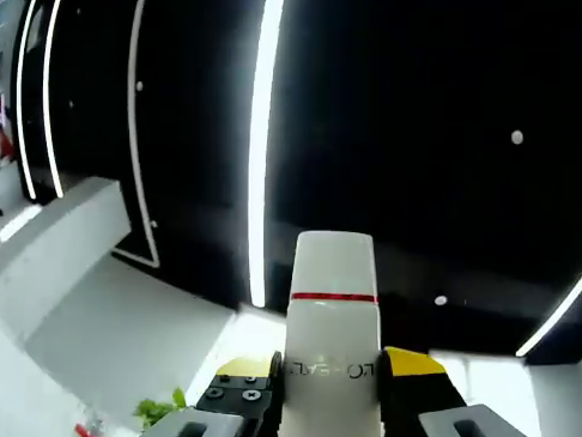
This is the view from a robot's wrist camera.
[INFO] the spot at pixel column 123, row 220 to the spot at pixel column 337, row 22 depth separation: 142 centimeters
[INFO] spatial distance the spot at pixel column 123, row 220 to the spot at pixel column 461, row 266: 377 centimeters
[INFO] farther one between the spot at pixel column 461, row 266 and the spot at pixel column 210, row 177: the spot at pixel column 210, row 177
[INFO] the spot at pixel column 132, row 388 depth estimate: 176 centimeters
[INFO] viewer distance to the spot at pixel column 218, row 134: 207 centimeters
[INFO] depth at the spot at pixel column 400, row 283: 218 centimeters
